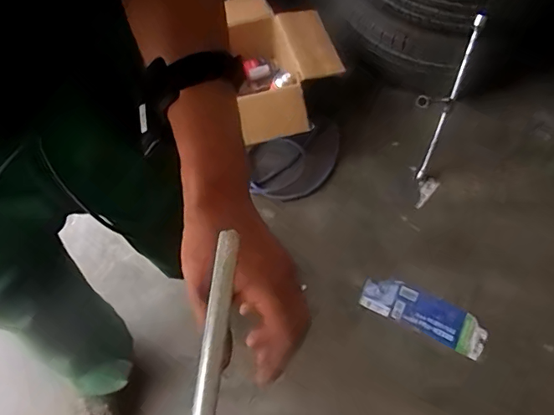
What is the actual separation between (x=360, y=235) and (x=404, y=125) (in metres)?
0.32

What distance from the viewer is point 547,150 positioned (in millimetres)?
1300

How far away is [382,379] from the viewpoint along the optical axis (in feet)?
3.65

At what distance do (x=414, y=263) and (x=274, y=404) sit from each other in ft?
1.57

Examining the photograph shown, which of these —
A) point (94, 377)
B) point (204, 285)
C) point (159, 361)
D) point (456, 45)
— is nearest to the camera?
point (204, 285)

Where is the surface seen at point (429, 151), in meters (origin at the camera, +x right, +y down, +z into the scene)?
(0.403, -0.152, 1.256)

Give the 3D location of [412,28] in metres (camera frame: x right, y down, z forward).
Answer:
(0.355, -0.470, 1.214)

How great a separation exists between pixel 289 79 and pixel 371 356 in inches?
27.56

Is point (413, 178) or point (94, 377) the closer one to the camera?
point (94, 377)

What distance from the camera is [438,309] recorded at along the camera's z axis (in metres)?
1.15

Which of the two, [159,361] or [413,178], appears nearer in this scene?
[159,361]

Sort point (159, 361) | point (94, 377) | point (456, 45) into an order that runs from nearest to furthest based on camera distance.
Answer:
point (94, 377) → point (159, 361) → point (456, 45)

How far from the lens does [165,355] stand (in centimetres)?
109.0

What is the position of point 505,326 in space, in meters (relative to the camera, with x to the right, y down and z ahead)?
(0.523, 0.271, 1.134)

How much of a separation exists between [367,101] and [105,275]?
2.717ft

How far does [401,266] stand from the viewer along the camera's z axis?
3.979ft

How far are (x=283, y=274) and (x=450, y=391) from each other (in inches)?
35.15

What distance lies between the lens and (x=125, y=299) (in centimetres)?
115.5

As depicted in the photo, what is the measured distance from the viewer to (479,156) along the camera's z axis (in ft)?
4.36

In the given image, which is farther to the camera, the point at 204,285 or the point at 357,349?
the point at 357,349

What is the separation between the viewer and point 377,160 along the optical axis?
1276 mm

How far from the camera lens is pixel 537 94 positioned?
148.4cm

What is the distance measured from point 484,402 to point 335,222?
1.684ft
